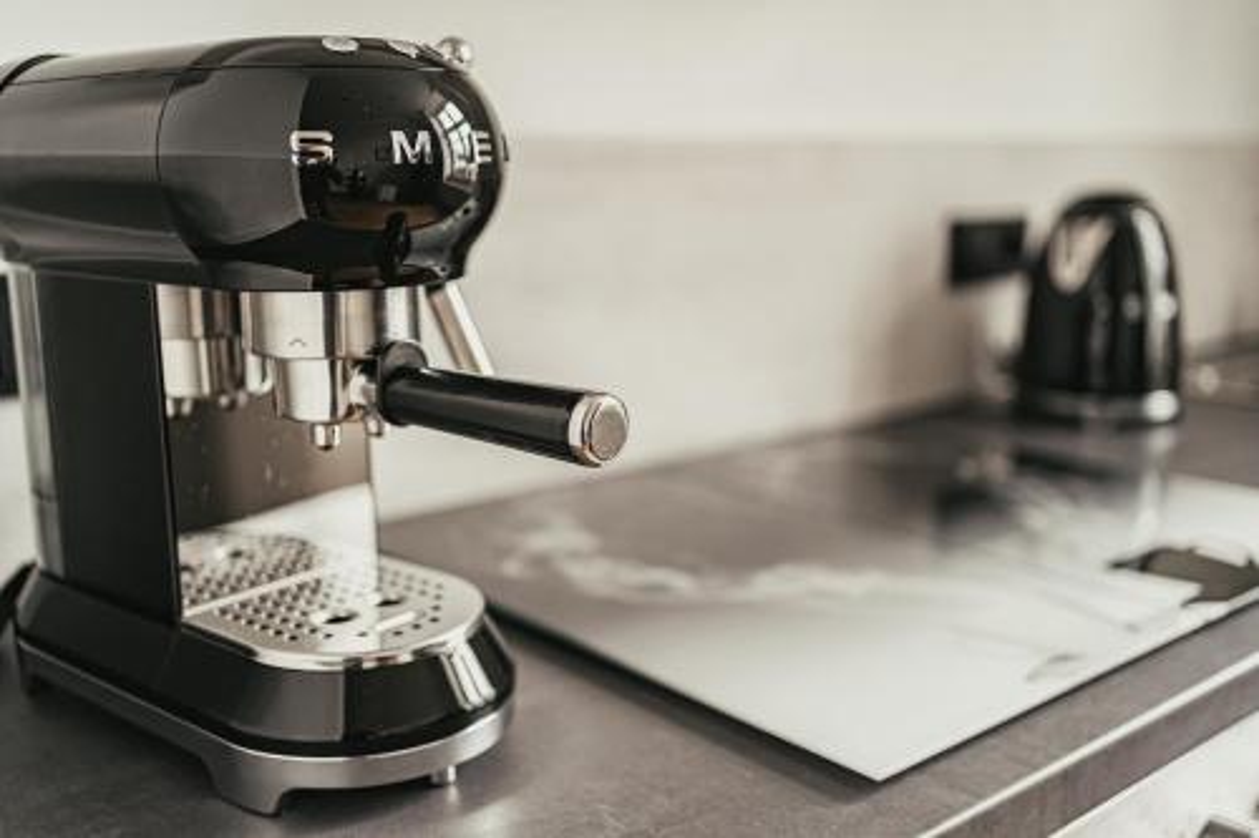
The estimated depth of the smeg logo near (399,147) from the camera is 992 millimetres.
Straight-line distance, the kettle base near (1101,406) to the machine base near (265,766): 1016 millimetres.
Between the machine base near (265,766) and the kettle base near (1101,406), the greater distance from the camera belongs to the kettle base.
